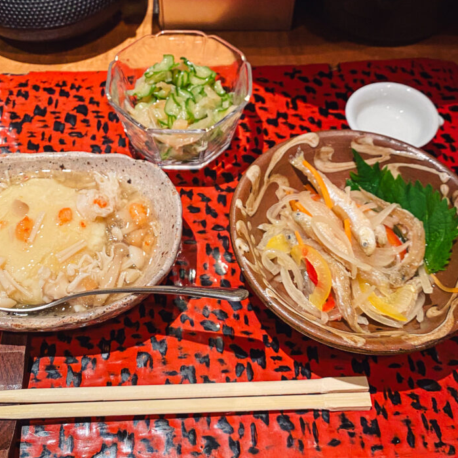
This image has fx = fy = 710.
Range to the stainless steel spoon in millimetres?
425
Which lies at the greater depth: the surface at column 363, row 263 or the surface at column 185, row 47?
surface at column 185, row 47
From the camera, how far is the surface at column 341, row 139 in millimetres?
491
Which is further off, the surface at column 50, row 11 or the glass bowl located at column 180, row 139?
surface at column 50, row 11
